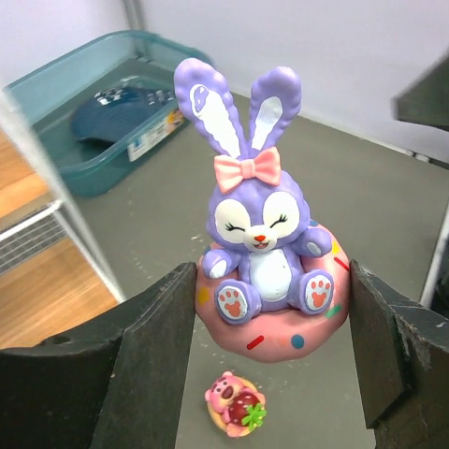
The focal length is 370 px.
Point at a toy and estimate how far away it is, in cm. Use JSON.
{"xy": [234, 401], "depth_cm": 35.5}
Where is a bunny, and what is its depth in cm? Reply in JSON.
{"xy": [259, 212], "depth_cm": 12.0}
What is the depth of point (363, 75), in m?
0.65
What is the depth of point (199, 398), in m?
0.40
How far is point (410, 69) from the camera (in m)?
0.60
